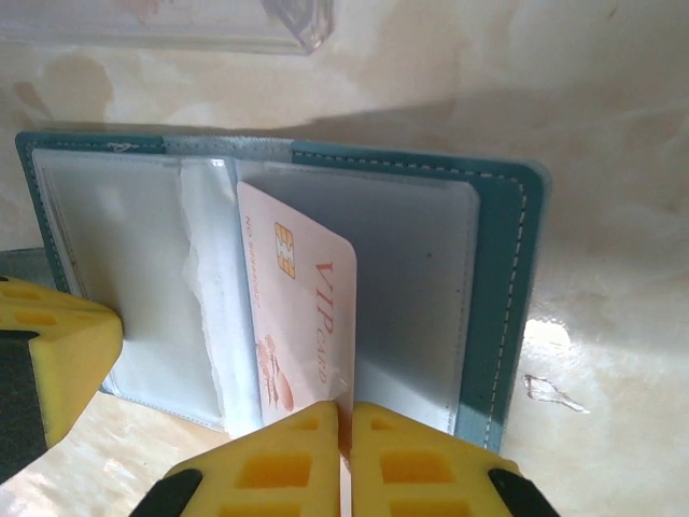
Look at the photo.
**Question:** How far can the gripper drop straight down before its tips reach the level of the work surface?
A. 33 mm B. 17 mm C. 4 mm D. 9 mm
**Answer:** A.

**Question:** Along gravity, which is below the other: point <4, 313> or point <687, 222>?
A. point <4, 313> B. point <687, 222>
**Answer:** B.

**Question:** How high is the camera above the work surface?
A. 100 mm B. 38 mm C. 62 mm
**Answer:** A.

